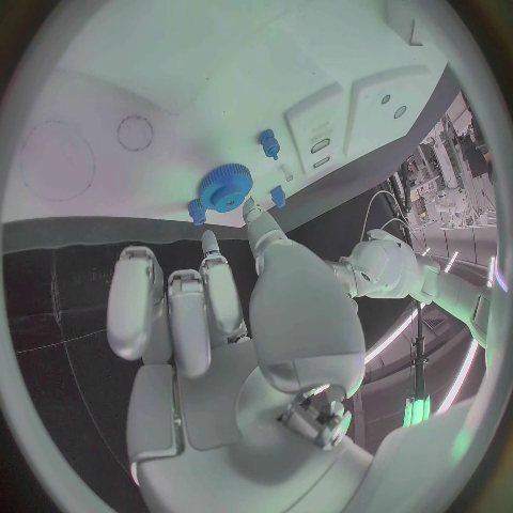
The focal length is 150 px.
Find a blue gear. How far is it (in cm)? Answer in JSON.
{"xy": [224, 187], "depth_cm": 14.4}
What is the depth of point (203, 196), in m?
0.145
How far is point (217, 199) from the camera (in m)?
0.149
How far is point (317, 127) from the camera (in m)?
0.111
